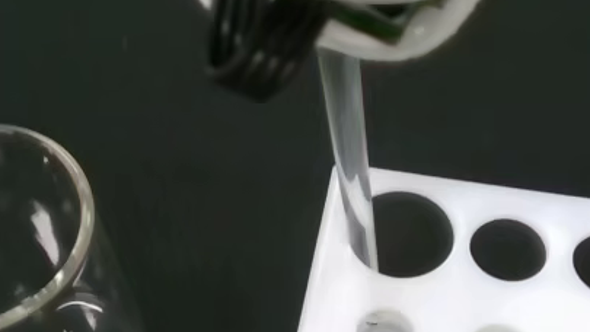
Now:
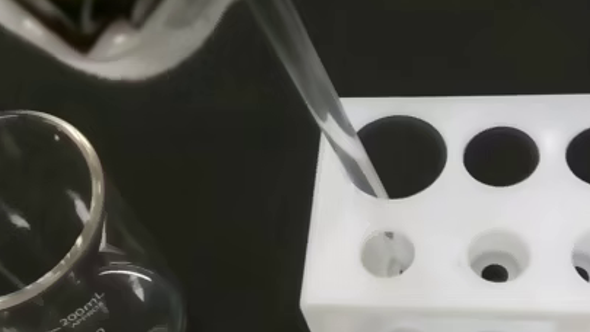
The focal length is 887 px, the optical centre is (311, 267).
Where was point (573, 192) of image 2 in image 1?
[577, 298]
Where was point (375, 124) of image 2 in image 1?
[386, 196]
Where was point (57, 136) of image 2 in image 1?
[47, 158]
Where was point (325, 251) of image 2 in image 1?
[320, 321]
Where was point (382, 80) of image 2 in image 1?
[375, 145]
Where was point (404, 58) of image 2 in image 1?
[399, 127]
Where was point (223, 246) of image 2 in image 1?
[193, 291]
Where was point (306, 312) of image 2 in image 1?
out of view
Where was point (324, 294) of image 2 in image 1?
out of view
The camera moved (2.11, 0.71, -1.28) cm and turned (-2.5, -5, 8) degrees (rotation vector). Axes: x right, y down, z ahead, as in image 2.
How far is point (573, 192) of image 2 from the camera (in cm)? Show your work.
Same point in image 1: (577, 298)
Lens distortion: small
With the camera's turn undone = (577, 298) rotated by (2.5, 5, -8) degrees = (663, 216)
Disparity in x = 663 - 573 = 90 px
Pixels from centre = 663 - 311 = 352 px
Depth = (focal length * move right - pixels from centre * move ahead) / disparity = (887 * 2.11 - 352 * (-1.28)) / 90 = (1871.57 - (-450.56)) / 90 = 2322.13 / 90 = 25.8 cm
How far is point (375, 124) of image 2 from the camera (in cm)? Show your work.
Same point in image 1: (386, 196)
Lens distortion: small
With the camera's turn undone = (386, 196) rotated by (2.5, 5, -8) degrees = (451, 141)
Disparity in x = 451 - 375 = 76 px
Pixels from centre = 451 - 311 = 140 px
Depth = (focal length * move right - pixels from centre * move ahead) / disparity = (887 * 2.11 - 140 * (-1.28)) / 76 = (1871.57 - (-179.2)) / 76 = 2050.77 / 76 = 27.0 cm
